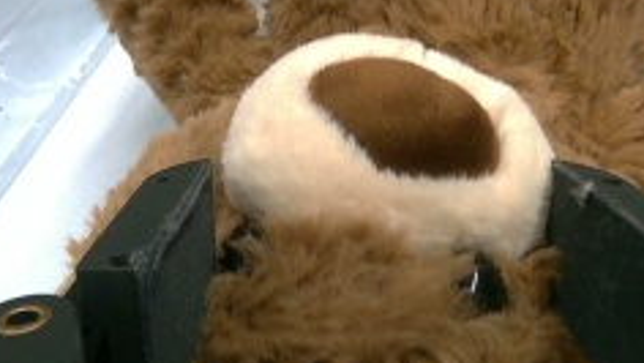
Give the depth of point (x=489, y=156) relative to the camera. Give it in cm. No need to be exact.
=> Looks like 10 cm.
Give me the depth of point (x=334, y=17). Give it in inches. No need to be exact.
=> 7 in, roughly.
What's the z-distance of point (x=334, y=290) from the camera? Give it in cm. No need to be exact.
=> It's roughly 9 cm from the lens.
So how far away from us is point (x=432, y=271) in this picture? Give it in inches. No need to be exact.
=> 4 in, roughly.
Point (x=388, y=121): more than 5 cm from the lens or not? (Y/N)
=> Y
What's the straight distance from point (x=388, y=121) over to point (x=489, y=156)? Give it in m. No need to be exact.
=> They're about 0.02 m apart.
